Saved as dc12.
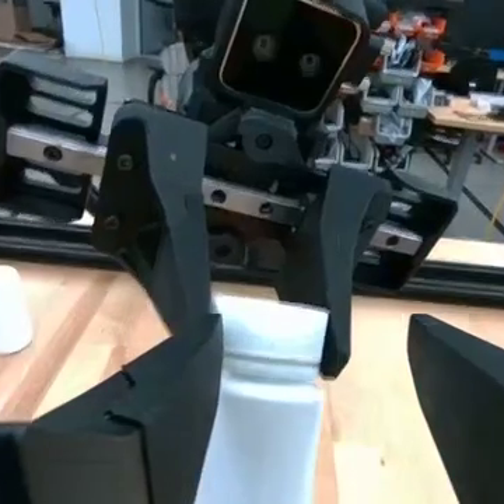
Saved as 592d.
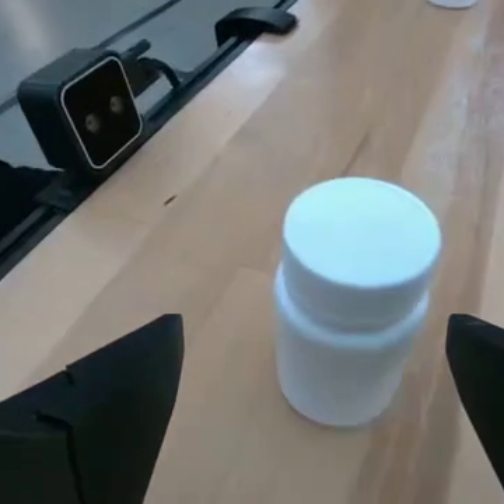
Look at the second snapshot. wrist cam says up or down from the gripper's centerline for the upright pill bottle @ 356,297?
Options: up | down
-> up
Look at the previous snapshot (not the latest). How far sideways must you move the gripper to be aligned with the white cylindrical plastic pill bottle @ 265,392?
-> 12 mm to the left
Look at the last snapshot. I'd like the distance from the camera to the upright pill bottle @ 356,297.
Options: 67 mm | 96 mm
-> 96 mm
